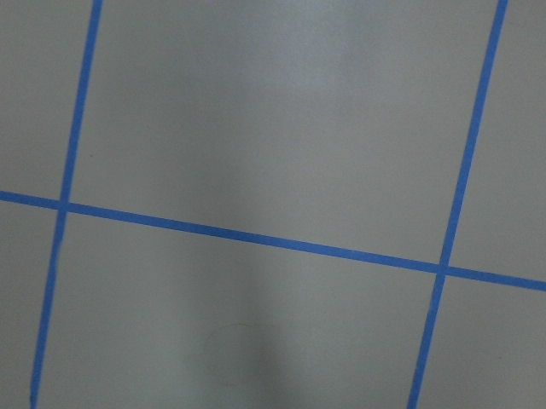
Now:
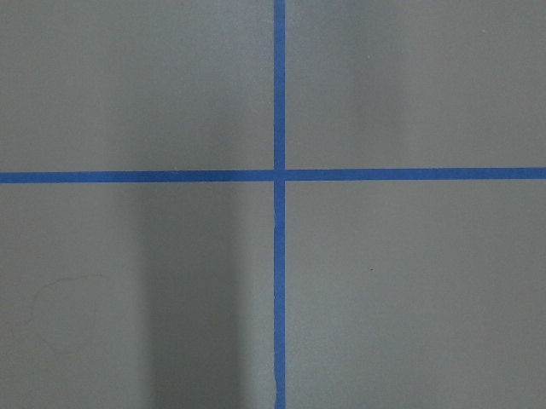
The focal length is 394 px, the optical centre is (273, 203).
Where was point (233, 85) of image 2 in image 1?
[420, 187]
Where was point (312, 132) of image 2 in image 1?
[477, 239]
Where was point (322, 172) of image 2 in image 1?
[477, 273]
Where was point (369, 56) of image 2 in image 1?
[537, 186]
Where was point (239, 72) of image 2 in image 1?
[427, 178]
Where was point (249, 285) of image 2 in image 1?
[397, 354]
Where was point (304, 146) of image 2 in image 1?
[467, 250]
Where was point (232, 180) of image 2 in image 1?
[402, 266]
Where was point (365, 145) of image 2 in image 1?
[517, 258]
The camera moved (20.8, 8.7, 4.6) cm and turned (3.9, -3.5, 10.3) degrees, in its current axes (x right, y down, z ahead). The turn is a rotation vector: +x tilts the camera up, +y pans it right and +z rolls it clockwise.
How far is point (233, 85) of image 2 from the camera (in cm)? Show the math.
In image 1: (420, 187)
Lens distortion: small
With the camera's turn undone = (420, 187) rotated by (-3.9, 3.5, -10.3) degrees = (445, 185)
Disparity in x = 445 − 233 = 212 px
Pixels from centre = 445 − 273 = 172 px
Depth = (focal length × move right − pixels from centre × move ahead) ÷ disparity = (394 × 20.8 − 172 × 4.6) ÷ 212 = (8195.2 − 791.2) ÷ 212 = 7404 ÷ 212 = 34.9 cm
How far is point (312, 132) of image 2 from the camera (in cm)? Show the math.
In image 1: (477, 239)
Lens distortion: small
With the camera's turn undone = (477, 239) rotated by (-3.9, 3.5, -10.3) degrees = (515, 227)
Disparity in x = 515 − 312 = 203 px
Pixels from centre = 515 − 273 = 242 px
Depth = (focal length × move right − pixels from centre × move ahead) ÷ disparity = (394 × 20.8 − 242 × 4.6) ÷ 203 = (8195.2 − 1113.2) ÷ 203 = 7082 ÷ 203 = 34.9 cm
